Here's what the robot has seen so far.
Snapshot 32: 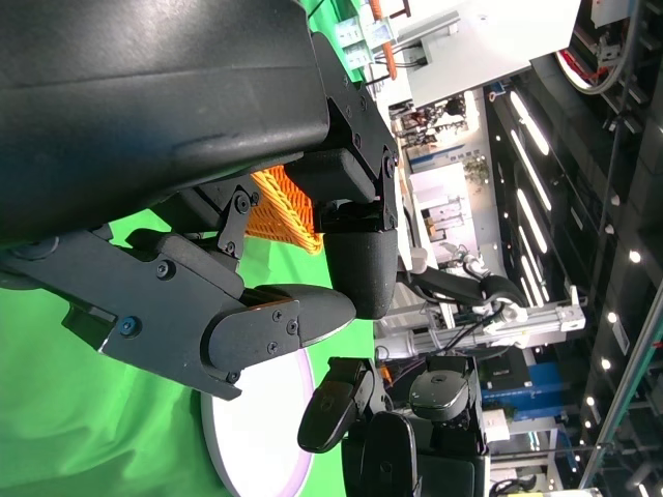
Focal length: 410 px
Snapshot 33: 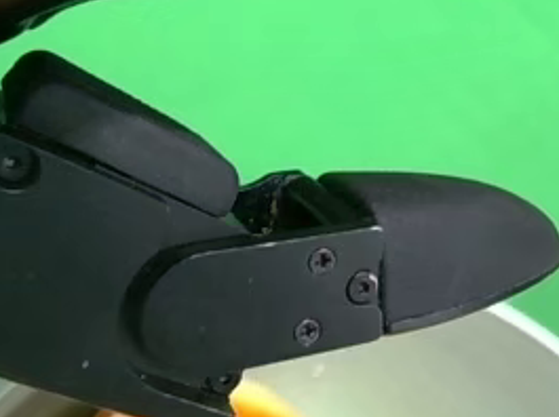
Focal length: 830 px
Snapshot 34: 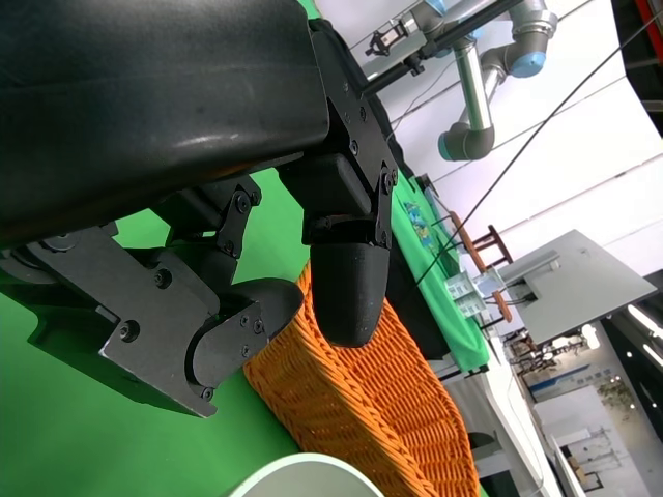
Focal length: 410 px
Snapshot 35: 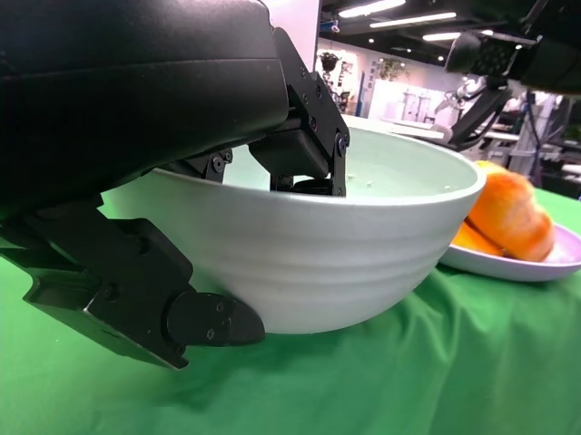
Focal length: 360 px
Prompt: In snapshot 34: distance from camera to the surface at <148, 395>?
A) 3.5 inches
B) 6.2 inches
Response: A)

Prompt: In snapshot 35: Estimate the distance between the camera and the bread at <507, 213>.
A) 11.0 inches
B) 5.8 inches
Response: A)

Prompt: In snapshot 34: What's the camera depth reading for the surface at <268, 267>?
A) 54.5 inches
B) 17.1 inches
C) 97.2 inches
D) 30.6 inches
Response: B)

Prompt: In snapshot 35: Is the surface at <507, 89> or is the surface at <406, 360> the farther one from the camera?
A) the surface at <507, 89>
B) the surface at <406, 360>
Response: A)

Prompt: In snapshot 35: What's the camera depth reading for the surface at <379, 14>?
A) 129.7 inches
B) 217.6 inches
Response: B)

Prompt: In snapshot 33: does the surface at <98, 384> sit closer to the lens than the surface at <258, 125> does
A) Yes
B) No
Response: A)

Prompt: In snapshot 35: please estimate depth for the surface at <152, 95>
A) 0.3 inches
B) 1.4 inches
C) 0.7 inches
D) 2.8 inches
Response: D)

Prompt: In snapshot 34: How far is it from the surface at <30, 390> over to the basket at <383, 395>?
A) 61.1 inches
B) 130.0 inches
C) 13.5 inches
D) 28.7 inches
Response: C)

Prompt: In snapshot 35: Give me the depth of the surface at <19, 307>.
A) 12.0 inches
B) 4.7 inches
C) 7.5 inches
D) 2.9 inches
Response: C)

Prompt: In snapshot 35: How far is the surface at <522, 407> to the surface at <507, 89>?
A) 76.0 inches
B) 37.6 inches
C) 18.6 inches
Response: A)

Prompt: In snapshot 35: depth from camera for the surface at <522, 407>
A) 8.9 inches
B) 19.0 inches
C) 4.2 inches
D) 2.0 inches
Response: A)

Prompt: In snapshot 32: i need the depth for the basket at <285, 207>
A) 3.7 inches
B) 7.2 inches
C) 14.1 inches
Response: C)

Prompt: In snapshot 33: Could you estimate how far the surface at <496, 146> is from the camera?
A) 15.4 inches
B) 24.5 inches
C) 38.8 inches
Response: A)

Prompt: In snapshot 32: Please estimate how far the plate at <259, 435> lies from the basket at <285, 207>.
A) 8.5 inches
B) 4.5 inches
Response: A)

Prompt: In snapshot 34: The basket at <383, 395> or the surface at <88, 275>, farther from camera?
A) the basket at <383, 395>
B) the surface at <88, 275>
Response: A)

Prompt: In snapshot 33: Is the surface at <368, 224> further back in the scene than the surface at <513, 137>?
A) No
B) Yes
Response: A)

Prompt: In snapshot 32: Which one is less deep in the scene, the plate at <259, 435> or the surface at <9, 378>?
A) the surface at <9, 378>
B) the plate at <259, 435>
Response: A)

